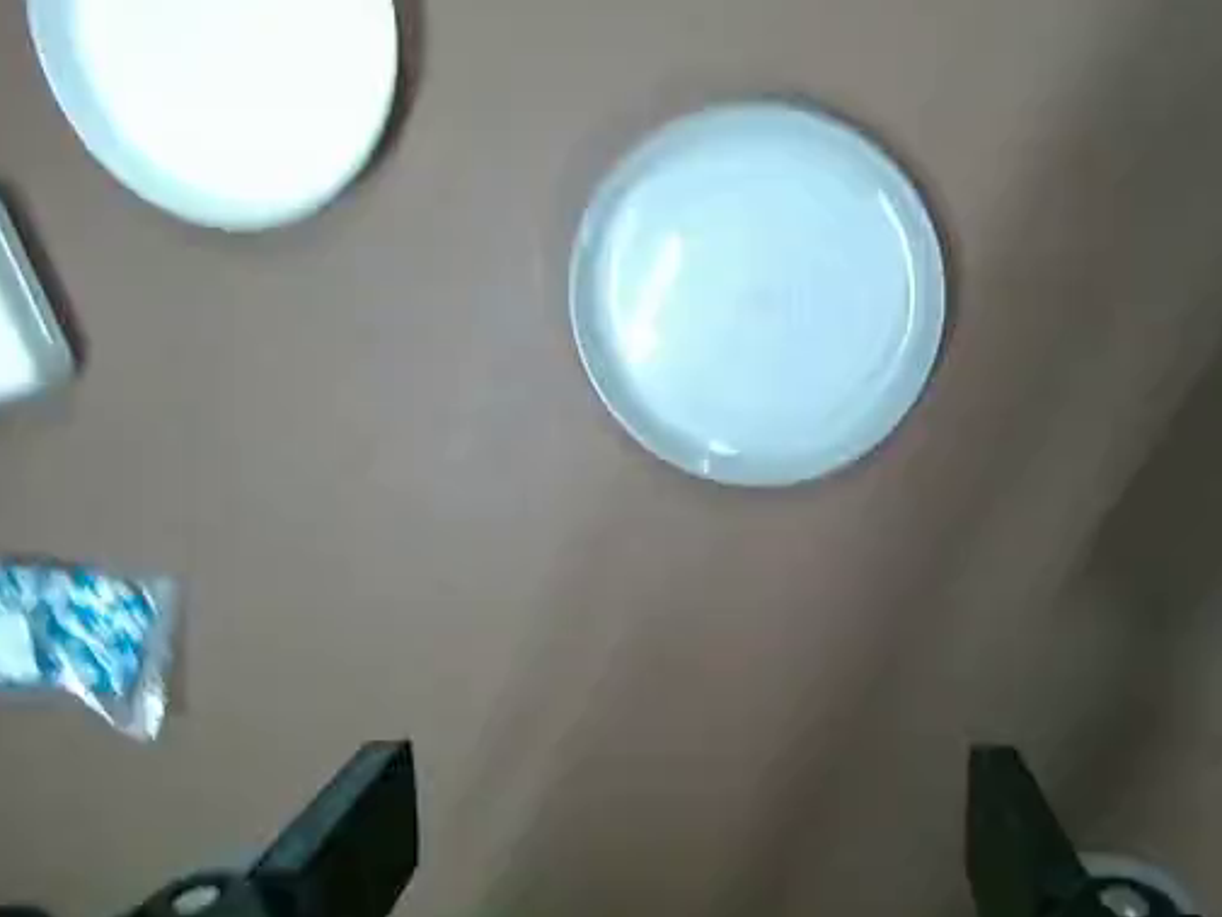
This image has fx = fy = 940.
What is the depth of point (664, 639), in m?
0.536
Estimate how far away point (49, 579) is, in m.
0.555
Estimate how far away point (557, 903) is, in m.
0.595
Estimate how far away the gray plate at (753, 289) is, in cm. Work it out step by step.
Actual size ≈ 18.8 cm
Opposite edges: (757, 102), (757, 487)
Size in the image = 487 - 102 = 385 px
Depth = focal length * actual size / size in the image = 940 * 18.8 / 385 = 45.9 cm
